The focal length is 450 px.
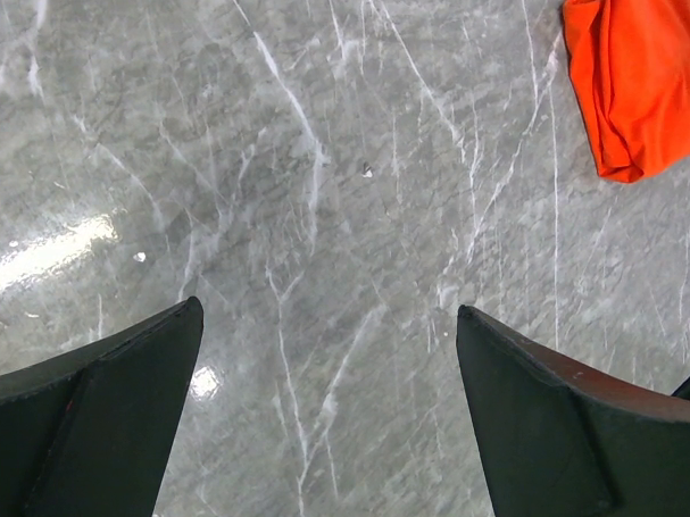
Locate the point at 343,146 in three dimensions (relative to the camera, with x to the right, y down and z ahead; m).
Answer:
(-0.001, -0.087, 0.344)

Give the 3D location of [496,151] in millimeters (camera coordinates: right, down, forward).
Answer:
(139, -98, 407)

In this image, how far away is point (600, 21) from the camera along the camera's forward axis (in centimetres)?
41.8

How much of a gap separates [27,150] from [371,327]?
10.34 inches

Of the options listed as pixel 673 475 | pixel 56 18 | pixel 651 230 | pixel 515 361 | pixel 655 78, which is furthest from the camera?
pixel 651 230

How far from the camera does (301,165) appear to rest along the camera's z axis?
0.331 m

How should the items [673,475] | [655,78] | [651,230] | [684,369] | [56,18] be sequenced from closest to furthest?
[673,475]
[56,18]
[655,78]
[651,230]
[684,369]

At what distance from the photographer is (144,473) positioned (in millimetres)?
108

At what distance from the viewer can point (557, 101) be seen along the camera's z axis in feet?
1.427

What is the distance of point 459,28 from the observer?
0.382 m

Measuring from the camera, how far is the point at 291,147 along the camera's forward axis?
0.327 metres

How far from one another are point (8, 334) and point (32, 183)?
3.60 inches

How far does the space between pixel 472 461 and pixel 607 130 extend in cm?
35.5

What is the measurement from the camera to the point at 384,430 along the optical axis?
1.236 feet

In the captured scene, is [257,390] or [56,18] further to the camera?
[257,390]

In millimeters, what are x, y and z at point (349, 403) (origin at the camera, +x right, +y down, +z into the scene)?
(4, 118, 361)

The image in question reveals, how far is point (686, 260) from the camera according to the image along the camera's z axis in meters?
0.543

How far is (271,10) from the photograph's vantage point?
0.314m

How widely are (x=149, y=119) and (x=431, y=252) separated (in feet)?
0.784

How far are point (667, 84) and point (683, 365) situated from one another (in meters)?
0.345

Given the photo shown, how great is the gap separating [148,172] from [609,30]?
0.430 metres

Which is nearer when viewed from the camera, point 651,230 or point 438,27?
point 438,27

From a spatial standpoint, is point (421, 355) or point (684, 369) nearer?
point (421, 355)
